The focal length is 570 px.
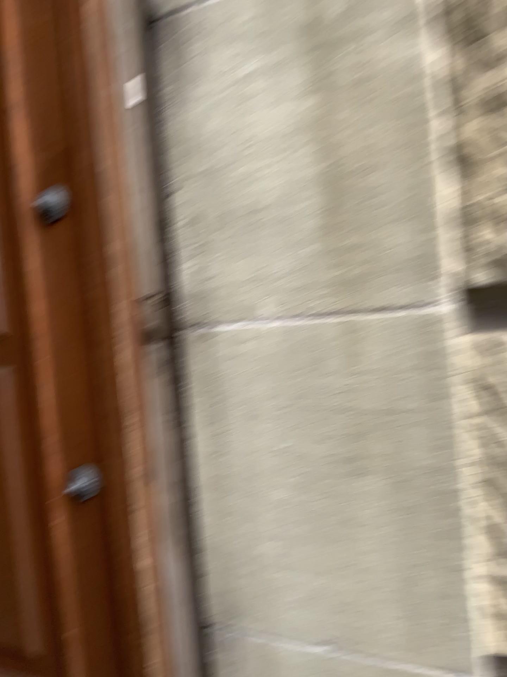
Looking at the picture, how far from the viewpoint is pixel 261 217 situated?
0.87m

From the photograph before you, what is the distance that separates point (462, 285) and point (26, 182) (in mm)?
791

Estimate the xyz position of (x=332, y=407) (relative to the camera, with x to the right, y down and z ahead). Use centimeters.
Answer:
(12, 10, 84)

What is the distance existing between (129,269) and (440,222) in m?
0.53

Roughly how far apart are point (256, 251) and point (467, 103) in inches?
13.9

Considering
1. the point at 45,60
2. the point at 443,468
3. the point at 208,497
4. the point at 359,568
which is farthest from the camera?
the point at 45,60

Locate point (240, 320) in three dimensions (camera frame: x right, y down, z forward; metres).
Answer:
(-0.02, -0.03, 0.90)

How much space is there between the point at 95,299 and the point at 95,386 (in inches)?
6.3

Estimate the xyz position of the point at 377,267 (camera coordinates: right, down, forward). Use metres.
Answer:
(0.17, -0.10, 0.79)

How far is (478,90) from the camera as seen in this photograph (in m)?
0.74

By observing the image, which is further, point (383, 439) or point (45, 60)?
point (45, 60)

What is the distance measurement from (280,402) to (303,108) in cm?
44

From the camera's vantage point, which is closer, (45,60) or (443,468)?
(443,468)

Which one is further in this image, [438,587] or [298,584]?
[298,584]

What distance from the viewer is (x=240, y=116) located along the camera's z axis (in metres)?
0.87

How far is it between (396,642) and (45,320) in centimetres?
80

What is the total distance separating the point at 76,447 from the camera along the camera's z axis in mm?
1067

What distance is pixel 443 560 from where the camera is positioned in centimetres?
78

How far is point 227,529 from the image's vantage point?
0.94 metres

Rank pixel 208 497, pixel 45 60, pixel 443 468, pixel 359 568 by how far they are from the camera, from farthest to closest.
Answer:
pixel 45 60
pixel 208 497
pixel 359 568
pixel 443 468

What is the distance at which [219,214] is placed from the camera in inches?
35.5

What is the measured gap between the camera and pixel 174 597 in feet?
3.41

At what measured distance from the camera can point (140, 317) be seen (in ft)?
3.33
